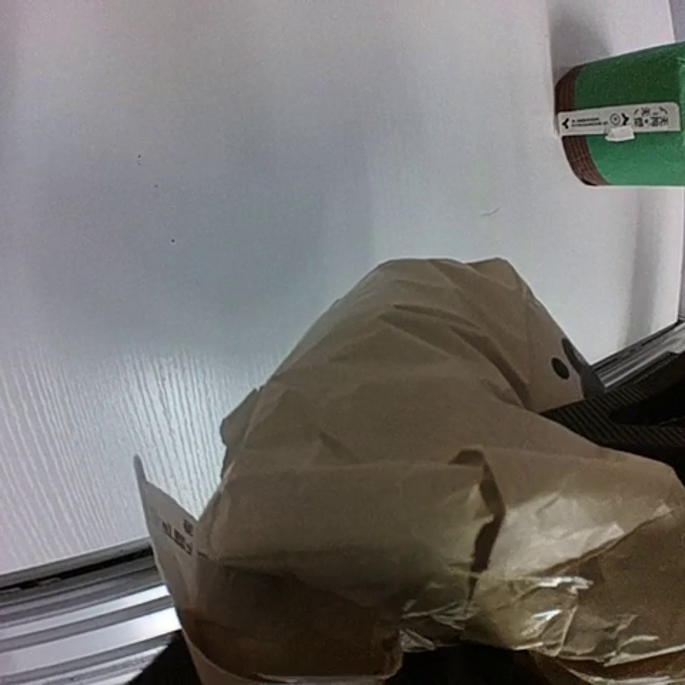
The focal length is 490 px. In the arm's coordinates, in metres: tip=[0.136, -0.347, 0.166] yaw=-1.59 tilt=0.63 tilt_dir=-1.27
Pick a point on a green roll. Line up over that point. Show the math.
Green roll: pixel (647, 117)
Where the gripper would land: (151, 374)
Error right in the picture ≈ 0.294 m
Error up in the picture ≈ 0.151 m
Picture right, in the arm's axes = (cos(yaw), sin(yaw)) = (cos(-1.59), sin(-1.59)) = (-0.019, -1.000)
Picture up, in the arm's axes = (-sin(yaw), cos(yaw)) = (1.000, -0.019)
Move = error right × picture right + error up × picture up = 0.294 × (-0.019, -1.000) + 0.151 × (1.000, -0.019) = (0.145, -0.297) m
New position = tip + move = (0.136, -0.347) + (0.145, -0.297) = (0.281, -0.644) m
Length of the move = √(0.145² + (-0.297)²) = 0.331 m
Already lined up (within 0.02 m)? 0.331 ≥ 0.02, so no
